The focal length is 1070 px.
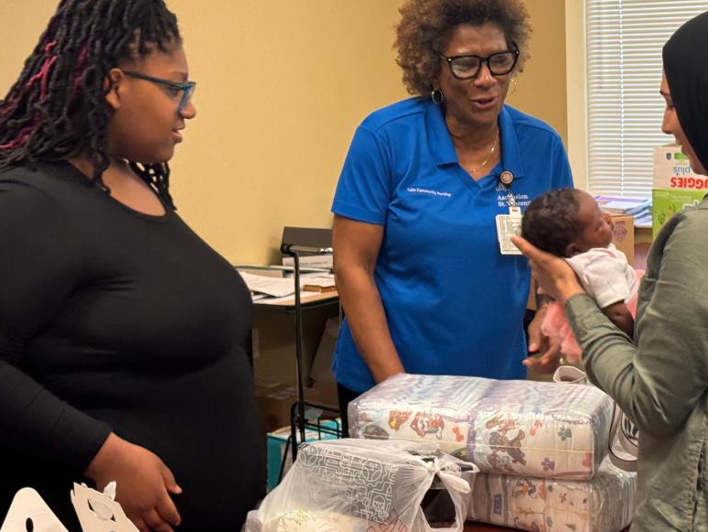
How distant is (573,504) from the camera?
168cm

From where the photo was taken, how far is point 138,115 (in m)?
1.66

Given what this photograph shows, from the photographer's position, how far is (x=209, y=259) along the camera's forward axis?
68.2 inches

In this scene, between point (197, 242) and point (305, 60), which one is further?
point (305, 60)

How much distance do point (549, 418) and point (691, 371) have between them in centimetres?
38

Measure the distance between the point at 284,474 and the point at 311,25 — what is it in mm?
3242

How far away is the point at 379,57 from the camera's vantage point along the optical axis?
5.17m

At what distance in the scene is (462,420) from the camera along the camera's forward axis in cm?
171

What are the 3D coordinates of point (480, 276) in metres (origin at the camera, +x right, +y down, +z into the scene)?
(0.27, 0.02, 2.28)

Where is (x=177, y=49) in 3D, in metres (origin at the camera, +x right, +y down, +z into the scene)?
(-0.28, -0.34, 1.72)

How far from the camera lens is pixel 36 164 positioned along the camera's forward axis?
1600mm

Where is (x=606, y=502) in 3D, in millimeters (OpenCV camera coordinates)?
(395, 369, 1673)

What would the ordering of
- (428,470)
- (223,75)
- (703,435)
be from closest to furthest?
(703,435) < (428,470) < (223,75)

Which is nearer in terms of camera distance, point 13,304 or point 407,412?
point 13,304

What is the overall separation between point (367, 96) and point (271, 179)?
803 mm

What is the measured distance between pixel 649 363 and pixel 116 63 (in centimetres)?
90

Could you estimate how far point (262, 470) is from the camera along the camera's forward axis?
1817mm

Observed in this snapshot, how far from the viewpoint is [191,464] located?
1.67m

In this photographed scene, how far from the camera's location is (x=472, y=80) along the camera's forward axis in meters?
2.25

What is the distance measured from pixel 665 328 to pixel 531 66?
3800 mm

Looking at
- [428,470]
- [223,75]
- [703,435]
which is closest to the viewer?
[703,435]

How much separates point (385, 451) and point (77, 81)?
72 centimetres
